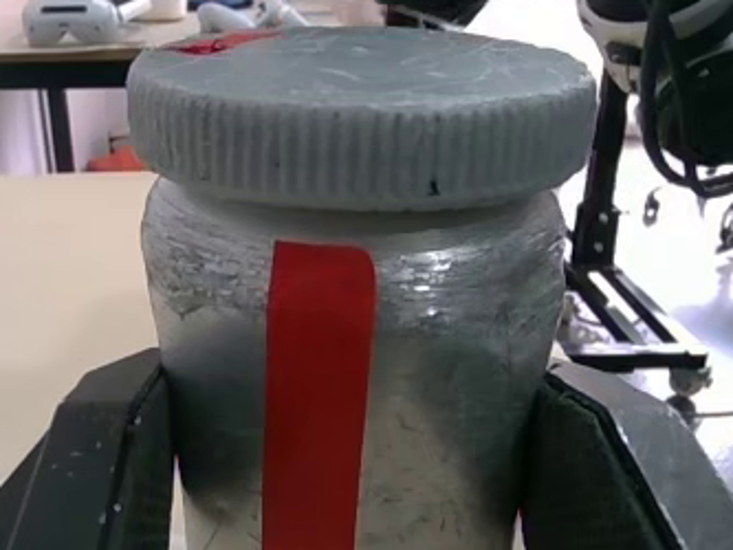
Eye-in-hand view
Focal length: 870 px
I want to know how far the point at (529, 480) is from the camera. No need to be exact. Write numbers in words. Nine centimetres
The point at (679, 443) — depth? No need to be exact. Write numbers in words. Eight centimetres
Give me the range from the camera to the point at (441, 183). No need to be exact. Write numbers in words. Seven centimetres
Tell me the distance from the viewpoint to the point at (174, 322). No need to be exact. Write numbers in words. Eight centimetres
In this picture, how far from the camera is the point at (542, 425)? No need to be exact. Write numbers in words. Nine centimetres
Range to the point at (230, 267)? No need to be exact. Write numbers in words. Eight centimetres
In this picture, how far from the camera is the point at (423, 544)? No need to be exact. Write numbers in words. Eight centimetres
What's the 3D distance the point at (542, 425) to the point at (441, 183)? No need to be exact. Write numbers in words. Three centimetres
